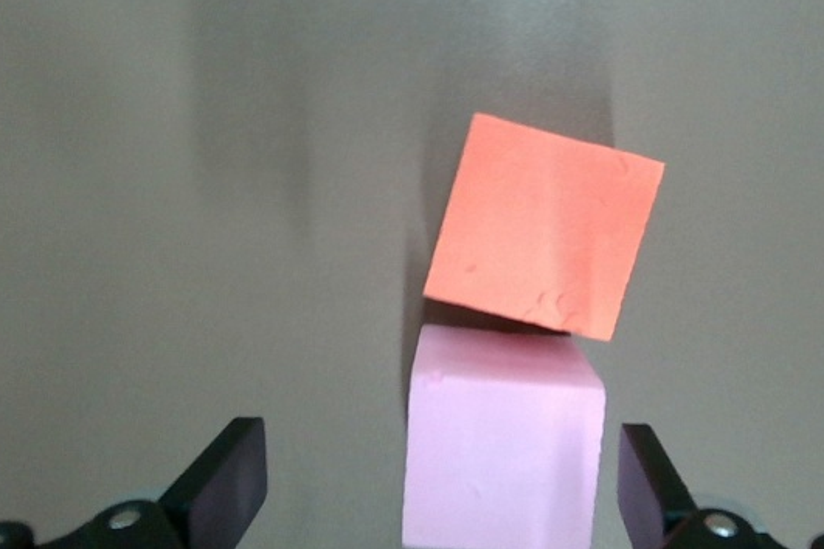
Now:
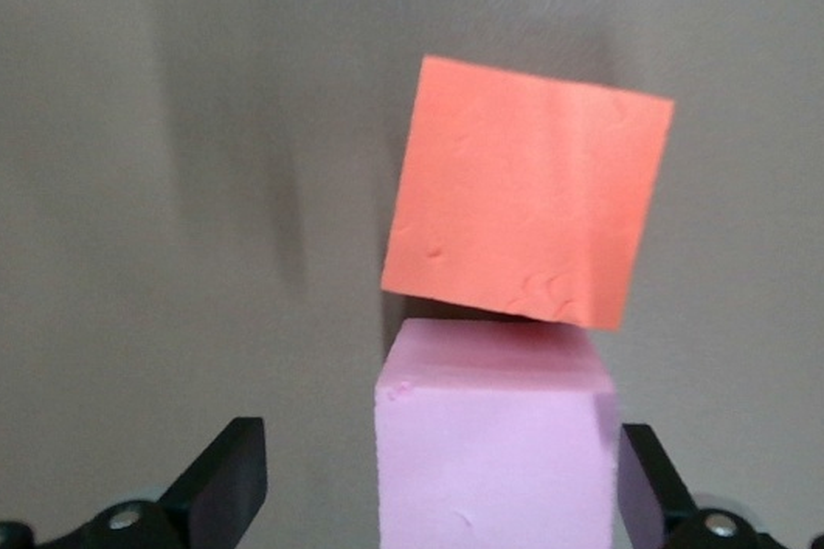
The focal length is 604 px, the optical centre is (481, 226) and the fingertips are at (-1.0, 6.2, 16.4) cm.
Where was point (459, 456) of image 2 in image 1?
[475, 436]
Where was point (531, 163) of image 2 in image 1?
[552, 203]
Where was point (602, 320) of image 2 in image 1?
[598, 331]
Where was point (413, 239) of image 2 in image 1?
[454, 256]
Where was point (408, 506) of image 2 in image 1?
[430, 477]
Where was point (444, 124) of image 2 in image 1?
[485, 167]
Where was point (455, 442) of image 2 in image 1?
[473, 424]
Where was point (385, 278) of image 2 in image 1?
[428, 286]
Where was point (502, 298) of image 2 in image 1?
[521, 308]
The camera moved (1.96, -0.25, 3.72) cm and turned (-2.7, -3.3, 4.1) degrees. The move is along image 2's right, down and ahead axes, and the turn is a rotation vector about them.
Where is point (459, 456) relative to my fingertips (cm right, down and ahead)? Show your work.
Same point in image 1: (475, 436)
Lens distortion: small
Corrected for the turn = (475, 436) rotated by (2.7, 3.3, -4.1) degrees = (523, 404)
Parallax in x = 523 - 459 = 64 px
Pixels from centre = 523 - 481 = 42 px
Depth = (focal length * move right - pixels from centre * move ahead) / parallax = (604 * 1.96 - 42 * 3.72) / 64 = (1183.84 - 156.24) / 64 = 1027.6 / 64 = 16.1 cm
Right of the camera = (x - centre x) * depth / focal length = (459 - 481) * 16.1 / 604 = -0.6 cm
Down from the camera = (y - centre y) * depth / focal length = (456 - 226) * 16.1 / 604 = 6.1 cm
Offset = (right, down, depth) - fingertips = (-0.6, 6.1, 16.1) - (-1.0, 6.2, 16.4) = (0.4, -0.1, -0.3) cm
Between the fingers? yes
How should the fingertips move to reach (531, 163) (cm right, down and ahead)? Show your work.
Same point in image 1: (552, 203)
Lens distortion: small
Corrected for the turn = (552, 203) rotated by (2.7, 3.3, -4.1) degrees = (585, 168)
Parallax in x = 585 - 531 = 54 px
Pixels from centre = 585 - 481 = 104 px
Depth = (focal length * move right - pixels from centre * move ahead) / parallax = (604 * 1.96 - 104 * 3.72) / 54 = (1183.84 - 386.88) / 54 = 796.96 / 54 = 14.8 cm
Right of the camera = (x - centre x) * depth / focal length = (531 - 481) * 14.8 / 604 = 1.2 cm
Down from the camera = (y - centre y) * depth / focal length = (163 - 226) * 14.8 / 604 = -1.5 cm
Offset = (right, down, depth) - fingertips = (1.2, -1.5, 14.8) - (-1.0, 6.2, 16.4) = (2.2, -7.7, -1.6) cm
Between the fingers? no
